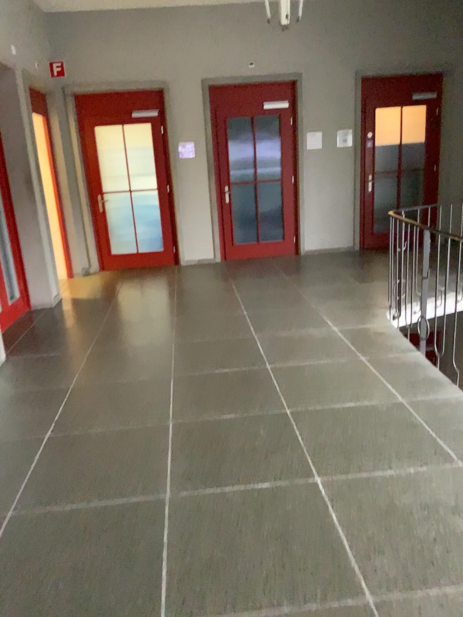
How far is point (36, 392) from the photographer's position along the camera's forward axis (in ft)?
11.3

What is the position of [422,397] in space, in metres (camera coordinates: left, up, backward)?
(-1.16, -0.58, -3.09)

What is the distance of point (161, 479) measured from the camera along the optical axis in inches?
95.0

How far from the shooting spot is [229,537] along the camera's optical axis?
2.01 meters

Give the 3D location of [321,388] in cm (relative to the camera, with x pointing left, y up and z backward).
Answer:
(-58, -55, -328)

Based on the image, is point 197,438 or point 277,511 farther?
point 197,438

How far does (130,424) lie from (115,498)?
686mm

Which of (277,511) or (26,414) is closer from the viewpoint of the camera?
(277,511)

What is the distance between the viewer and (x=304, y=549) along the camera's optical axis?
1935 millimetres

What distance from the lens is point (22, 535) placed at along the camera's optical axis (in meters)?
2.09

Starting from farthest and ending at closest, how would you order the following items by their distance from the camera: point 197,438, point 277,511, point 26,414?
1. point 26,414
2. point 197,438
3. point 277,511

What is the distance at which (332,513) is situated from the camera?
6.93 feet

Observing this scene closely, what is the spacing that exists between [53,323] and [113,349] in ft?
3.67

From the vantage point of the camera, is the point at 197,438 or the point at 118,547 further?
the point at 197,438

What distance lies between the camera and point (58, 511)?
2.22 metres

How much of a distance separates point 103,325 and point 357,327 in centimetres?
231

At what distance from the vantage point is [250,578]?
1.81 m

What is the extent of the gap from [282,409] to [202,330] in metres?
1.61

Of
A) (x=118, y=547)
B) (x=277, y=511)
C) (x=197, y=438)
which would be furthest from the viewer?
(x=197, y=438)

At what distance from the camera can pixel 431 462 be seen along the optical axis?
244 centimetres

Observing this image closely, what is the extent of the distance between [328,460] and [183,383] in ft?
4.16

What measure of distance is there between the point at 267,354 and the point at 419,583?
2.22 metres

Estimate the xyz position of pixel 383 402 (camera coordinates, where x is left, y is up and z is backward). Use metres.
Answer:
(-0.91, -0.60, -3.05)
